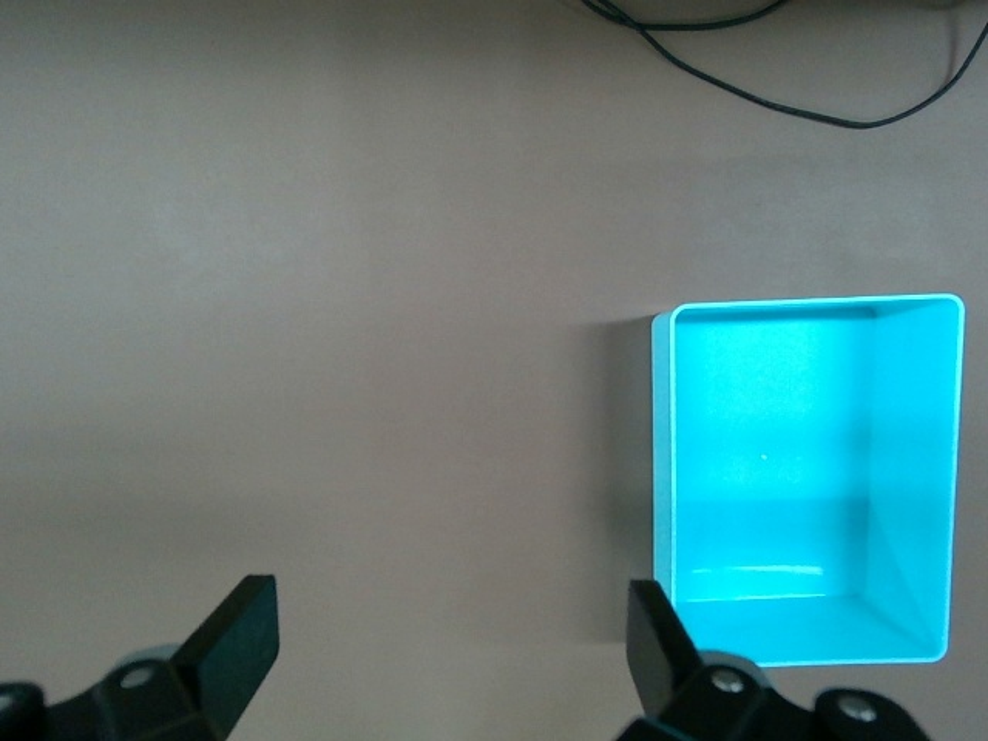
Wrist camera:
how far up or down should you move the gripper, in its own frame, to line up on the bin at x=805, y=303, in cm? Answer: The vertical component of the bin at x=805, y=303's offset from the gripper axis, in the wrist image, is 7.9 centimeters up.
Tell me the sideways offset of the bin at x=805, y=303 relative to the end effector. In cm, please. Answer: To line the gripper up with the bin at x=805, y=303, it needs to move 26.9 centimeters right.
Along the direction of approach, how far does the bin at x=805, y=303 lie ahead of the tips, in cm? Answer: In the pointing direction, the distance still to close between the jaws and the bin at x=805, y=303 is 33.8 centimeters.
